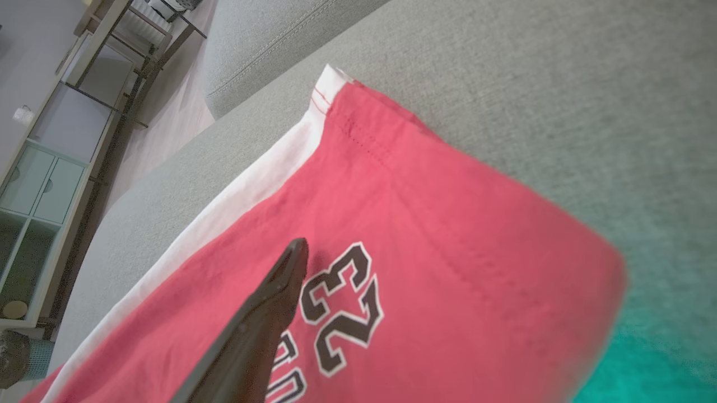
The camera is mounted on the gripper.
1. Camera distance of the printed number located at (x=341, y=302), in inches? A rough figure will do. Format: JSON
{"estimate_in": 3}
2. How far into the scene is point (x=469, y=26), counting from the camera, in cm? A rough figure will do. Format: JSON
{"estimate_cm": 12}
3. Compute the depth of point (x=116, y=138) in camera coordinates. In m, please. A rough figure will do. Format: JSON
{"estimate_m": 2.23}
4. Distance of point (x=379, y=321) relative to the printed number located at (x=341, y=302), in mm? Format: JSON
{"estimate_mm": 16}
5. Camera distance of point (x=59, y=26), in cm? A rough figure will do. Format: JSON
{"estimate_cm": 198}
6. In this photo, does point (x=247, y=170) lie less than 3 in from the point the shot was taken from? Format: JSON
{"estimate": false}
